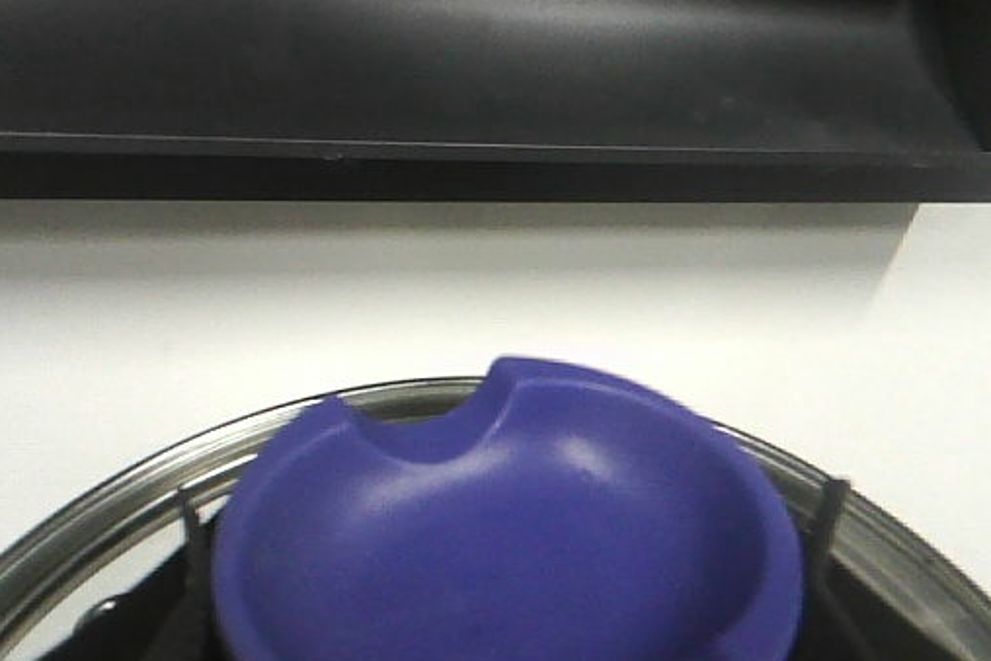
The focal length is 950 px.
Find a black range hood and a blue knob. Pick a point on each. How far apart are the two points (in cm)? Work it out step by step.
Black range hood: pixel (301, 32), depth ≈ 36.5 cm
Blue knob: pixel (531, 591), depth ≈ 9.7 cm
Difference across the image ≈ 15.1 cm
Depth difference = 36.5 - 9.7 = 26.8 cm
Distance = √(difference across the image² + depth difference²) = √(15.1² + 26.8²) = 30.8 cm
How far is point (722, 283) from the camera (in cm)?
48.6
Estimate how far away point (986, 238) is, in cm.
52.4
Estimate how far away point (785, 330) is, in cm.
50.2
